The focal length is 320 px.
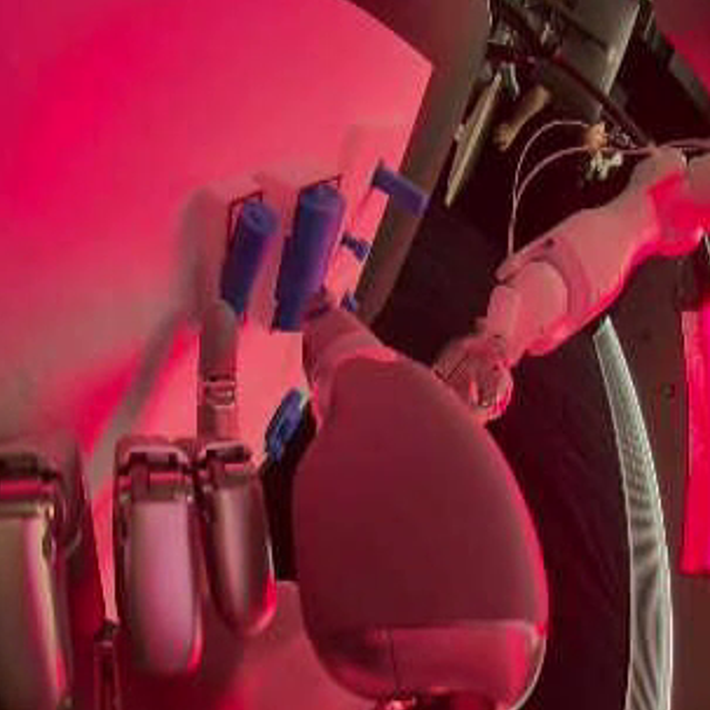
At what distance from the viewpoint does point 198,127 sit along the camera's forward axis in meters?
0.083

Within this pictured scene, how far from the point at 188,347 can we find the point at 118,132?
8.6 cm

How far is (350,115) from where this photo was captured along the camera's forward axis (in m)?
0.172

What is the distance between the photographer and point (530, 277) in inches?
15.56

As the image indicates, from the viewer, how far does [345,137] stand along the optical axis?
178 mm

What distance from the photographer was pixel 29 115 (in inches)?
1.38

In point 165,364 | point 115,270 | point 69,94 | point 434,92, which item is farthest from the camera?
point 434,92

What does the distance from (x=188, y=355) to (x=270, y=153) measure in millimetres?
82

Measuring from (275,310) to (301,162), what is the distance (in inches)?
2.45

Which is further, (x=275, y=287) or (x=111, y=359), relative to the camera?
(x=275, y=287)

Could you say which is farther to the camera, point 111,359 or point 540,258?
point 540,258

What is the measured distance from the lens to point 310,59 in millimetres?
117

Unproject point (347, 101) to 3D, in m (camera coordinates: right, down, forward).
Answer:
(0.002, -0.115, 0.162)

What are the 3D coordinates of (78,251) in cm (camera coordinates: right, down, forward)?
(-7.1, -2.5, 6.1)

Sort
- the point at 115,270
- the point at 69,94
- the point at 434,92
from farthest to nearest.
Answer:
the point at 434,92
the point at 115,270
the point at 69,94

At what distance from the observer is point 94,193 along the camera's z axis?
2.33 inches

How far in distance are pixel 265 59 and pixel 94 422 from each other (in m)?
0.126

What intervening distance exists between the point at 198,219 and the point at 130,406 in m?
0.068

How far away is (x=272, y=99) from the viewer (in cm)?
10.9

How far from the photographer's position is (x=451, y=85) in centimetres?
39.3

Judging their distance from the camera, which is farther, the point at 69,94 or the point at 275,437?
the point at 275,437

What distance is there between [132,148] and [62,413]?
0.072m

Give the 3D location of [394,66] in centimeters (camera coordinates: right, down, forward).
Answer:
(3.7, -16.4, 19.7)
